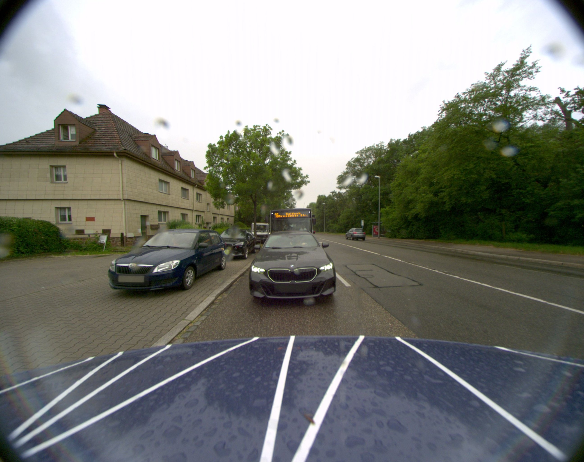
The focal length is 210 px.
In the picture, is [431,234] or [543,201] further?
[431,234]

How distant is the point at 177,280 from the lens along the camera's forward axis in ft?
14.9

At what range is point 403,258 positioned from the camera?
11.0 meters

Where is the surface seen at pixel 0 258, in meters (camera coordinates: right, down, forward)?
(-13.47, 1.15, 9.45)

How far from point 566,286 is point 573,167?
12114 mm

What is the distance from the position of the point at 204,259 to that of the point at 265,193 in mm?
10372

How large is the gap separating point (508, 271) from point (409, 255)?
506 centimetres

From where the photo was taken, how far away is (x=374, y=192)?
41836mm

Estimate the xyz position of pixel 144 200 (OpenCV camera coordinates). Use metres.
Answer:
(-10.98, -2.39, 15.20)

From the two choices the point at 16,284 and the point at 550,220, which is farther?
the point at 550,220

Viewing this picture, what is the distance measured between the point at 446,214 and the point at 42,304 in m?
30.1

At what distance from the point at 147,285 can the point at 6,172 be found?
18340 millimetres

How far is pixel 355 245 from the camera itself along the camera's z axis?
19.8 metres

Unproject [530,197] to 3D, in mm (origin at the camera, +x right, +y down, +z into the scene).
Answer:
(15658, -2358, 13531)

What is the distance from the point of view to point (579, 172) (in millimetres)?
11143

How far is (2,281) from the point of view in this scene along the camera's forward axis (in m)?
6.23

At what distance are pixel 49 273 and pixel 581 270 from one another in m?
20.2

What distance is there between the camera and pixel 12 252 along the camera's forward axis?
9.93m

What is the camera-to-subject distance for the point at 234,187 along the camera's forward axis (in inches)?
543

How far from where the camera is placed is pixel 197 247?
21.4 ft

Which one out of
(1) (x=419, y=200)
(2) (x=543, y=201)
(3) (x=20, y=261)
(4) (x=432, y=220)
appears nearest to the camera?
(3) (x=20, y=261)

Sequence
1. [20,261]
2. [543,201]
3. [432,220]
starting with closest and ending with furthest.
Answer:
1. [20,261]
2. [543,201]
3. [432,220]

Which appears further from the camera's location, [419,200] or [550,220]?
[419,200]
